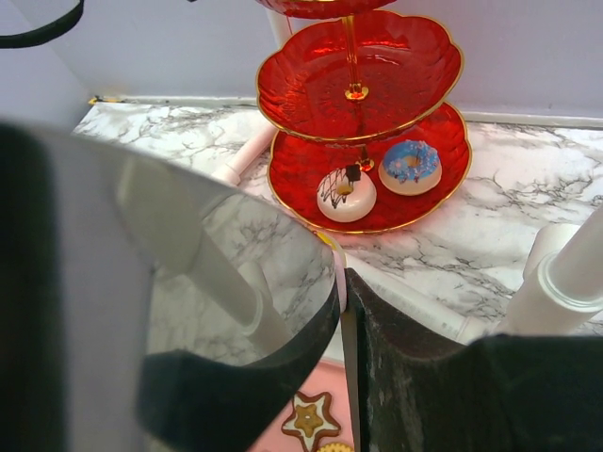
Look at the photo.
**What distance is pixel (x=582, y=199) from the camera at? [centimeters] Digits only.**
38.4

